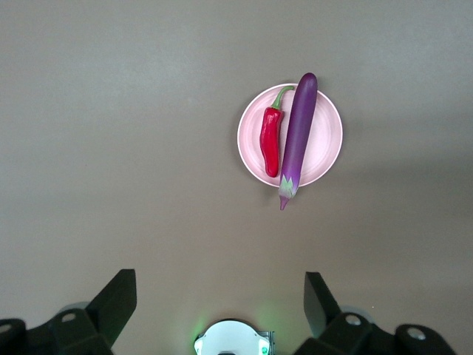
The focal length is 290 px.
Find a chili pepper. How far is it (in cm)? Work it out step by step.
Pixel: (273, 116)
Edges: (265, 171), (281, 89)
Apparent span = sqrt((281 - 265)^2 + (171 - 89)^2) = 84 px
Physical span ≈ 15.6 cm
Depth = focal length * physical span / apparent span = 290 * 15.6 / 84 = 53.9 cm
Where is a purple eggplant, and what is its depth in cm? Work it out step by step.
Pixel: (303, 109)
Edges: (282, 210), (310, 72)
Apparent span = sqrt((310 - 282)^2 + (210 - 72)^2) = 141 px
Physical span ≈ 25.8 cm
Depth = focal length * physical span / apparent span = 290 * 25.8 / 141 = 53.1 cm
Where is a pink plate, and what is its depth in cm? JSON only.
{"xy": [326, 136], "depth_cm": 55.2}
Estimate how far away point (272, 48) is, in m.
0.524
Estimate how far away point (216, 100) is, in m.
0.556
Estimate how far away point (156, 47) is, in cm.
53.3
